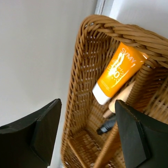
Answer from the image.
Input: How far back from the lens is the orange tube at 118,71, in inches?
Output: The orange tube at 118,71 sits about 7.1 in away.
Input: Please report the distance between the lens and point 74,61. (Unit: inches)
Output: Estimated at 8.0 in.
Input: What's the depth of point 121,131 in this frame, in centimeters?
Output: Somewhere near 12.0 cm.
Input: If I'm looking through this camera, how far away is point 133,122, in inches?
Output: 3.4 in, roughly.
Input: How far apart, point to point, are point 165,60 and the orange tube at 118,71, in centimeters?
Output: roughly 8.1 cm
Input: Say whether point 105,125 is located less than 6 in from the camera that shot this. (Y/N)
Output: N
